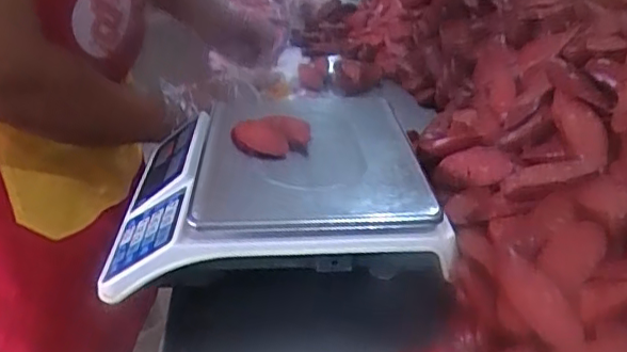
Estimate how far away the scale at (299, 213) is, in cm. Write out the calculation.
Edge pixels: (102, 269), (456, 242)
Physical size ≈ 38.5 cm
Size in the image = √((456 - 102)² + (269 - 242)²) = 355 px
Focal length ≈ 640 px
Depth = focal length · physical size / size in the image = 640 · 38.5 / 355 = 69.4 cm
